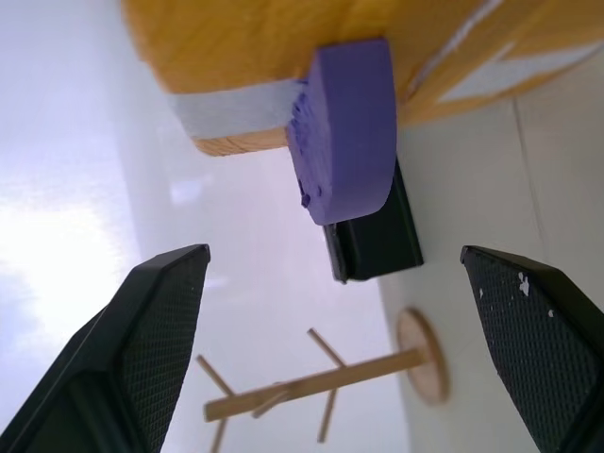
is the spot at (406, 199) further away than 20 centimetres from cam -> Yep
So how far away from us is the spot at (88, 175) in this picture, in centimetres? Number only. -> 58.3
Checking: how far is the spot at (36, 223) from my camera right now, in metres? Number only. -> 0.577
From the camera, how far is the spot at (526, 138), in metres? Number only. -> 0.236
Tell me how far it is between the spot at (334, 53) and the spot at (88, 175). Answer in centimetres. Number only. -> 61.5
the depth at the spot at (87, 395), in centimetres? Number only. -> 5.6
